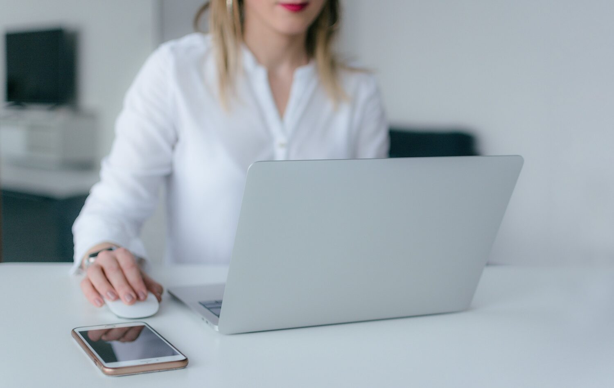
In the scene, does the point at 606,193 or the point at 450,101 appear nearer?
the point at 606,193

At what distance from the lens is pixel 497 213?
85cm

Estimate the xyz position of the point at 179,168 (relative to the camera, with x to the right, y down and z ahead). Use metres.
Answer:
(-0.29, -0.06, 1.46)

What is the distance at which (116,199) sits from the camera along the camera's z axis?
4.29ft

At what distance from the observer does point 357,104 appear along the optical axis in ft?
5.28

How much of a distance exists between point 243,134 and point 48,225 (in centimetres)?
318

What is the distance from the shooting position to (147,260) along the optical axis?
3.66 ft

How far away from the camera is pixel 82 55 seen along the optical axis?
170 inches

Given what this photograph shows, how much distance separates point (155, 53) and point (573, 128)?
139cm

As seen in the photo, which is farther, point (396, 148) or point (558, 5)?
point (396, 148)

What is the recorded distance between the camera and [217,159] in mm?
1438

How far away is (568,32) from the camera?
7.22 feet

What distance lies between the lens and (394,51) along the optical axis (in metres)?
3.23

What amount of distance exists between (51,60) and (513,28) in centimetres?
306

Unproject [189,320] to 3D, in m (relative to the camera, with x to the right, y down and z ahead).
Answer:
(-0.15, 0.16, 0.84)

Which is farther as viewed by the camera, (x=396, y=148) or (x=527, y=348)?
(x=396, y=148)

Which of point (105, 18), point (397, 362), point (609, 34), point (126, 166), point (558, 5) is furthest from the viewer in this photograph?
point (105, 18)

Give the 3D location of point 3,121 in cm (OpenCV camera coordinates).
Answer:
(-199, -48, 428)

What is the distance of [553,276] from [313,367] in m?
0.65

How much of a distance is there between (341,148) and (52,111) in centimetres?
332

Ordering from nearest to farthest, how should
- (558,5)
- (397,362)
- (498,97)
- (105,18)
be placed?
(397,362) → (558,5) → (498,97) → (105,18)

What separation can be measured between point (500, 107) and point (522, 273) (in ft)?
5.44

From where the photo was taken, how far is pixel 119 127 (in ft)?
4.60
